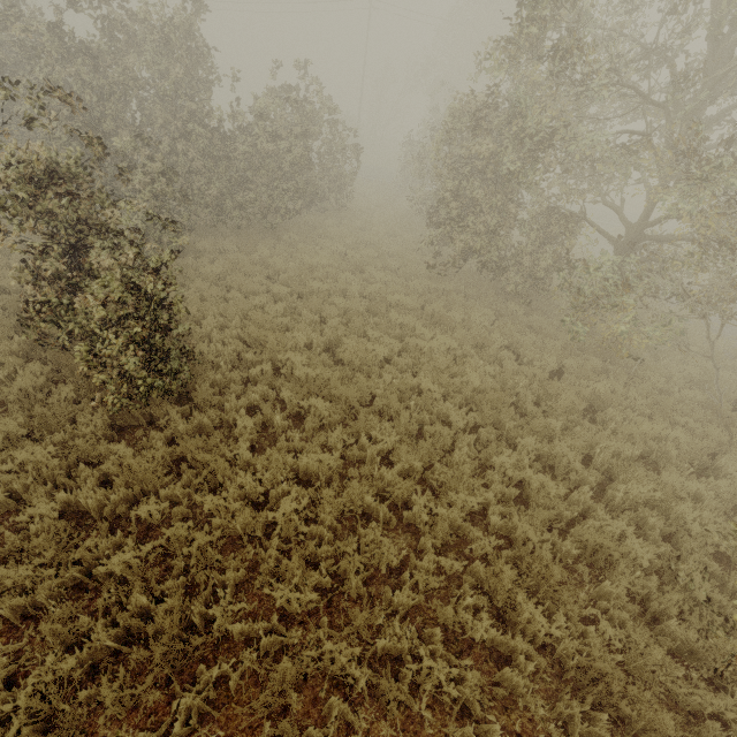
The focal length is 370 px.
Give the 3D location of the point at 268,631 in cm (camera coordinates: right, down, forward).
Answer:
(-114, 302, 423)

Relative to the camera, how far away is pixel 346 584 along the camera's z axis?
4.74 meters

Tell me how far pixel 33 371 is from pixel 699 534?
37.3ft

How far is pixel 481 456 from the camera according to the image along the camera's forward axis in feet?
21.2

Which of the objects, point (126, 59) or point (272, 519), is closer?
point (272, 519)

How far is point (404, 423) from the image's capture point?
687cm

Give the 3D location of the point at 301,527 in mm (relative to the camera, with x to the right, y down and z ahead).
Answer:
(-887, 2100, 4852)

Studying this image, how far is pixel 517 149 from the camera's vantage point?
9797 mm

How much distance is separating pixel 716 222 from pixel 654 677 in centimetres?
840

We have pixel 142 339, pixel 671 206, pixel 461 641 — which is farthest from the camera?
pixel 671 206

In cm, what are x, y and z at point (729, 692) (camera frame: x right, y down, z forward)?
(383, 344, 391)

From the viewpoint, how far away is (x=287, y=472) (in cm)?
567

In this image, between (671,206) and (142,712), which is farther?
(671,206)

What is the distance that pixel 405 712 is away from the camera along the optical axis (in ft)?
12.5

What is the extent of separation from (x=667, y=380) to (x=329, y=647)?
32.1 feet

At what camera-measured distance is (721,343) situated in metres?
12.1

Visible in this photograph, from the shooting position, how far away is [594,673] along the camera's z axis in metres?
3.94

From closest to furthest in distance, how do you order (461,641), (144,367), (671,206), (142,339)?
(461,641)
(142,339)
(144,367)
(671,206)

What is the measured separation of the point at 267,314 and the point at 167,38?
9.48 m

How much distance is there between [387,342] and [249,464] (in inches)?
174

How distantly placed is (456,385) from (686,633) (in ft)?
16.0

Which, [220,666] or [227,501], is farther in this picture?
[227,501]

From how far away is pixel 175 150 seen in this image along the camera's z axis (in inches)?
485
